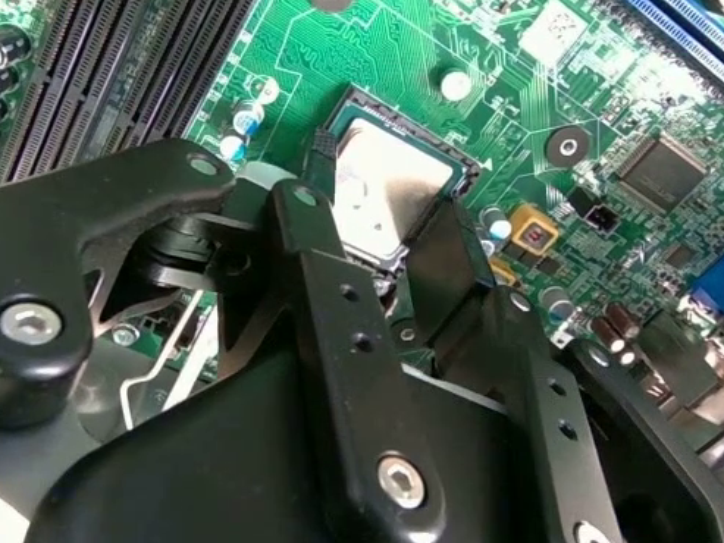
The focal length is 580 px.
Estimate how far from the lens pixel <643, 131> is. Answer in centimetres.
It's about 15 centimetres away.
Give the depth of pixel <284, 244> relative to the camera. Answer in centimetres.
Roughly 10 centimetres from the viewpoint.
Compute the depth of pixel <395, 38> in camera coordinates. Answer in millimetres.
About 136 millimetres from the camera.
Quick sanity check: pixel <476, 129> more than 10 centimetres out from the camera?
Yes
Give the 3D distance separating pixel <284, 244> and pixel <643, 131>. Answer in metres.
The distance is about 0.11 metres.
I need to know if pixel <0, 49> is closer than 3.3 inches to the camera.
No
